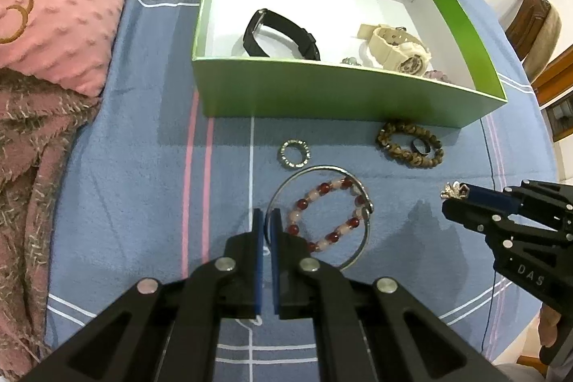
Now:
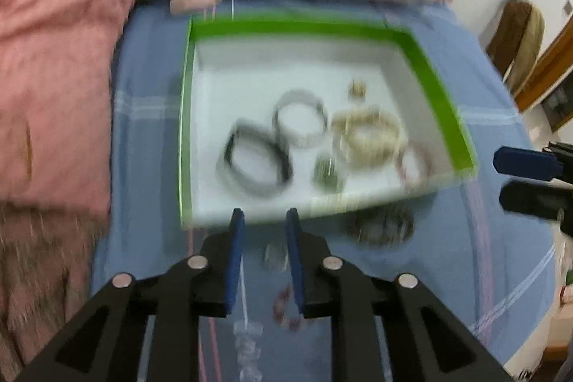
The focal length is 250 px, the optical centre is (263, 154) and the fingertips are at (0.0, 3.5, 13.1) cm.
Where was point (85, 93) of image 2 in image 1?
out of view
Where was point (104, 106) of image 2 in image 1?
out of view
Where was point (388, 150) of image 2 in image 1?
[419, 58]
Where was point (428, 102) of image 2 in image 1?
[454, 35]
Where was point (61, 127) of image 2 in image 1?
out of view
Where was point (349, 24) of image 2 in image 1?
out of view
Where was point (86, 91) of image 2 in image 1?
out of view
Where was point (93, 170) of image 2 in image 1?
[96, 36]
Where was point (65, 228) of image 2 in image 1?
[46, 106]
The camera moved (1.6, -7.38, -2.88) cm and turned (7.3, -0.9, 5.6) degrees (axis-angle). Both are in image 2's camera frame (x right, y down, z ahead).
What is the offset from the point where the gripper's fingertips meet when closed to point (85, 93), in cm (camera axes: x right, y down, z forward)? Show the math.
In image 1: out of view, so can't triangulate
Estimated depth ~ 19.9 cm
Right of the camera ~ -18.0 cm
Down from the camera ~ -6.1 cm
Offset = (right, down, depth) - fingertips = (-18.0, -6.1, 19.9) - (0.0, 3.5, 13.1) = (-18.0, -9.6, 6.8) cm
Between the fingers? no
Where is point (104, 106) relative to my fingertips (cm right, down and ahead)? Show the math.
In image 1: out of view, so can't triangulate
Estimated depth ~ 22.6 cm
Right of the camera ~ -17.2 cm
Down from the camera ~ -5.1 cm
Offset = (right, down, depth) - fingertips = (-17.2, -5.1, 22.6) - (0.0, 3.5, 13.1) = (-17.2, -8.6, 9.5) cm
Between the fingers? no
